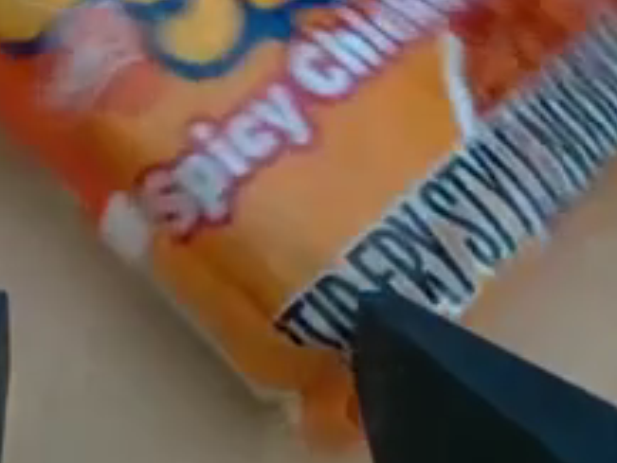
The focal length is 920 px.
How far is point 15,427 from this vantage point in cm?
13.1

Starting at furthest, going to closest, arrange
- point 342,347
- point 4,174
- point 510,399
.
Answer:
1. point 4,174
2. point 342,347
3. point 510,399

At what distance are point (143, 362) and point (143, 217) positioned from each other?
0.03m

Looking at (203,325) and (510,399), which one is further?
(203,325)

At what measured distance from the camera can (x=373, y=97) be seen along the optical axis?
0.458ft

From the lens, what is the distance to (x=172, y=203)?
12.5 cm

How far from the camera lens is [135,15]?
0.434 ft

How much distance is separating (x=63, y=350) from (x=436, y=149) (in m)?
0.06

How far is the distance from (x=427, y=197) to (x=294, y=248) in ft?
0.07

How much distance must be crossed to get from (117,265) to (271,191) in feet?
0.11

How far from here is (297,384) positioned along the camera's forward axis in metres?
0.13

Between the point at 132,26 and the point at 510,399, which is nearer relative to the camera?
the point at 510,399

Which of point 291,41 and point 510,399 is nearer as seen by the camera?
point 510,399

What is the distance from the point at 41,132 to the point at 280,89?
1.39 inches

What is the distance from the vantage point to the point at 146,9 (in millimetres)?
133

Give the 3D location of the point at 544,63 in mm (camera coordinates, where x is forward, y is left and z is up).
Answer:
(155, -36, 27)

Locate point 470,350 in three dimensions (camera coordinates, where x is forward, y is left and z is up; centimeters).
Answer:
(9.4, -1.5, -1.1)

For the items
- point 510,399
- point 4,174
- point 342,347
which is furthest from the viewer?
point 4,174

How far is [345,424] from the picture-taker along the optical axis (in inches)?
5.38

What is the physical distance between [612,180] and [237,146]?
91mm

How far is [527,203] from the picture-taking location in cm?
14.5

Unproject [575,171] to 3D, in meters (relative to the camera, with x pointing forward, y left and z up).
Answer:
(0.151, -0.039, 0.009)

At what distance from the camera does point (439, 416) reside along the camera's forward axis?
9.0 cm
